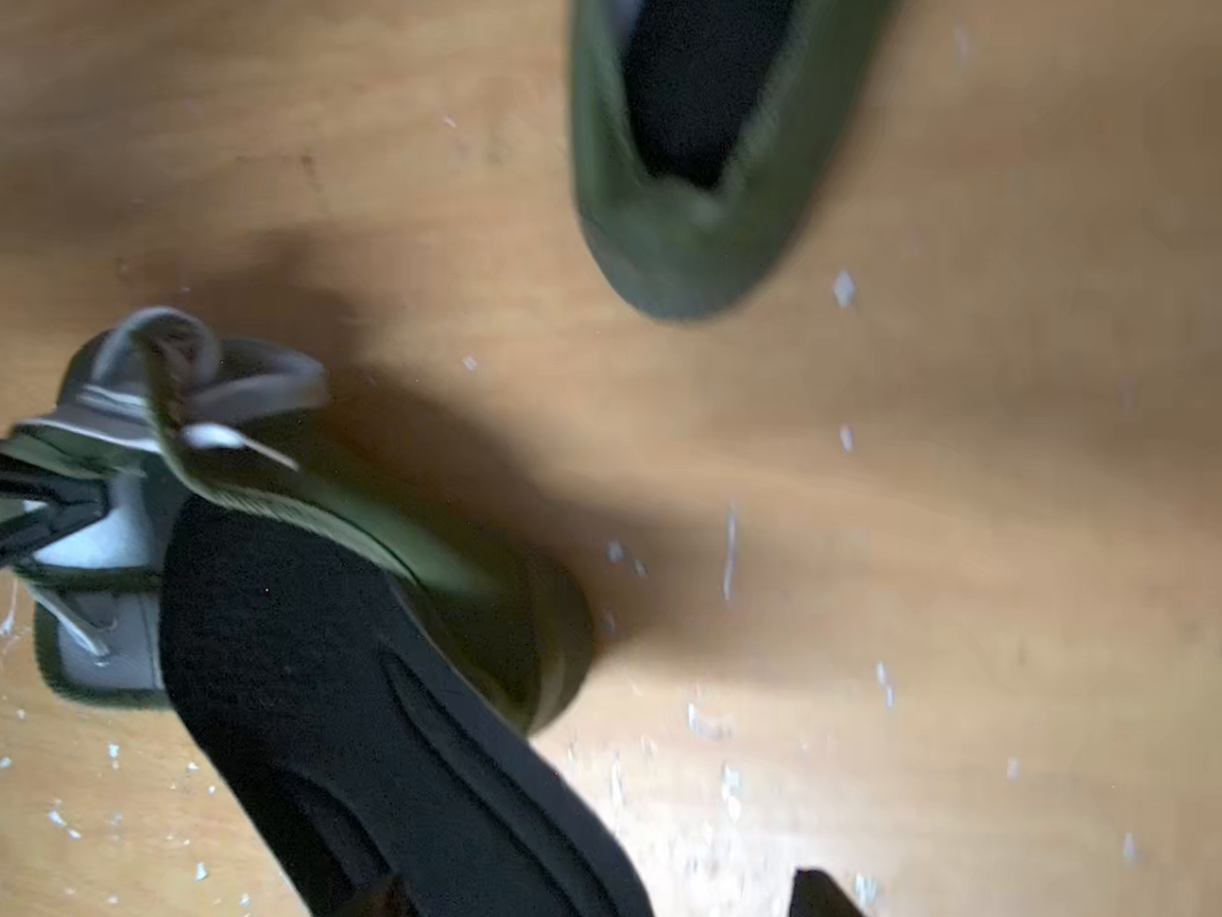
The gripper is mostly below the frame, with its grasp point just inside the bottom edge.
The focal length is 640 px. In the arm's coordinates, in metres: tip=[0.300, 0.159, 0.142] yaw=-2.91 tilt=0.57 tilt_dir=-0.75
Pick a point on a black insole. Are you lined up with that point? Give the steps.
Black insole: pixel (375, 770)
Where the gripper would land: (707, 705)
Offset right in the image ≈ -0.077 m
Offset up in the image ≈ -0.005 m
Image right, in the arm's axes = (cos(yaw), sin(yaw)) = (cos(-2.91), sin(-2.91)) = (-0.973, -0.230)
Image up, in the arm's axes = (-sin(yaw), cos(yaw)) = (0.230, -0.973)
Move = offset right · image right + offset up · image up = -0.077 · (-0.973, -0.230) + (-0.005) · (0.230, -0.973) = (0.074, 0.023) m
Goal = tip + move = (0.300, 0.159) + (0.074, 0.023) = (0.374, 0.182) m
Distance to move = √(0.074² + 0.023²) = 0.077 m
Lined up (within 0.02 m)? 0.077 ≥ 0.02, so no
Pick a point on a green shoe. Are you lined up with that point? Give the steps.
Green shoe: pixel (180, 416)
Where the gripper would land: (707, 705)
Offset right in the image ≈ -0.141 m
Offset up in the image ≈ 0.087 m
Image right, in the arm's axes = (cos(yaw), sin(yaw)) = (cos(-2.91), sin(-2.91)) = (-0.973, -0.230)
Image up, in the arm's axes = (-sin(yaw), cos(yaw)) = (0.230, -0.973)
Move = offset right · image right + offset up · image up = -0.141 · (-0.973, -0.230) + 0.087 · (0.230, -0.973) = (0.157, -0.052) m
Goal = tip + move = (0.300, 0.159) + (0.157, -0.052) = (0.457, 0.107) m
Distance to move = √(0.157² + (-0.052)²) = 0.165 m
Lined up (within 0.02 m)? 0.165 ≥ 0.02, so no
